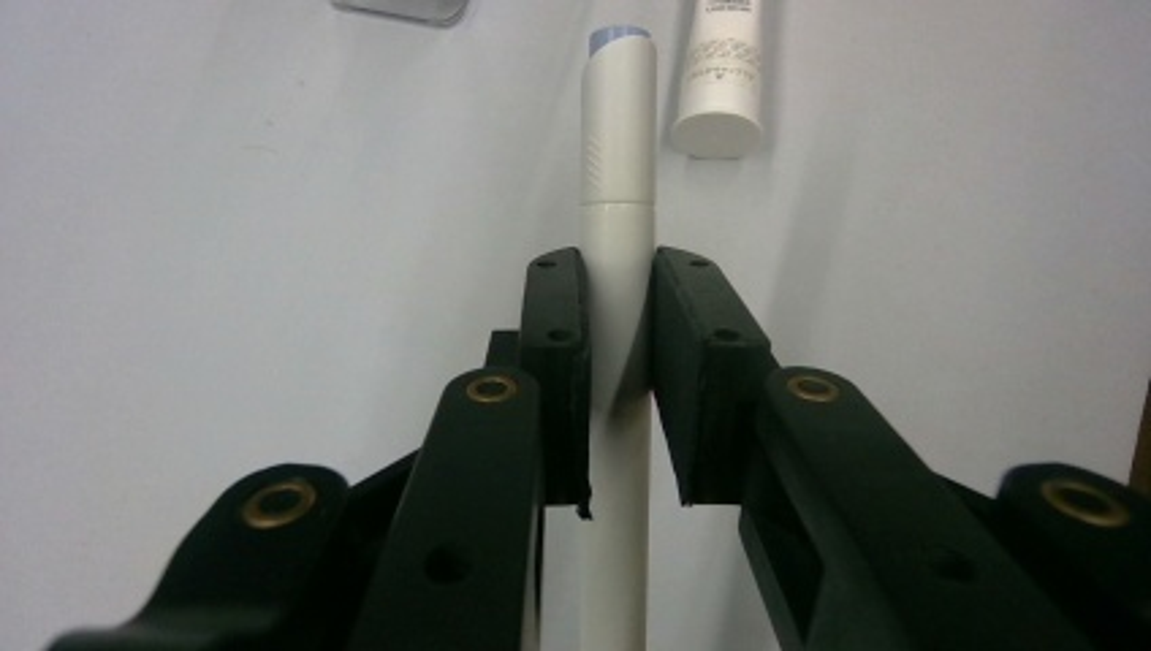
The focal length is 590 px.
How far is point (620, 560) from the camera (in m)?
0.101
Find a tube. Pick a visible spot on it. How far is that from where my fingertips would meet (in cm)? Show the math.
Where the fingertips would meet: at (627, 336), depth ≈ 11.2 cm
Tube: at (718, 131), depth ≈ 17.5 cm
Ahead = object depth - fingertip depth = 17.5 - 11.2 = 6.3 cm
Right of the fingertips ≈ 3.3 cm
Down from the fingertips ≈ -6.0 cm
Distance = sqrt(ahead^2 + right^2 + down^2) = sqrt(6.3^2 + 3.3^2 + (-6.0)^2) = 9.3 cm
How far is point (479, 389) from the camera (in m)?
0.068
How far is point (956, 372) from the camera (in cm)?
16.6
